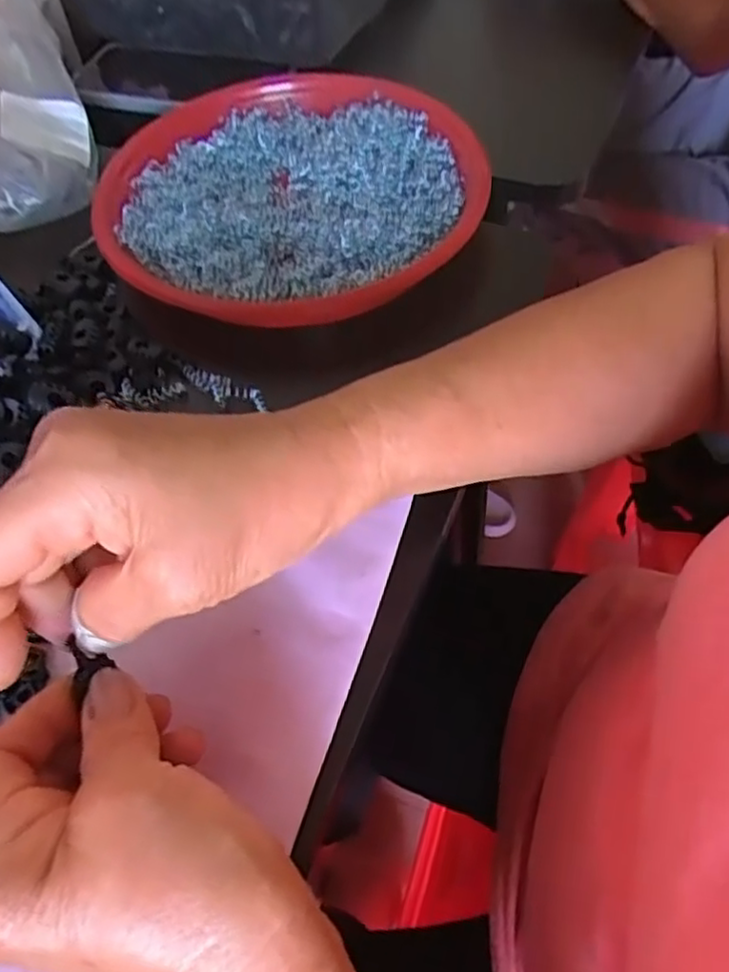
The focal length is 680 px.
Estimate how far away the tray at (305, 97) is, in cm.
42.2
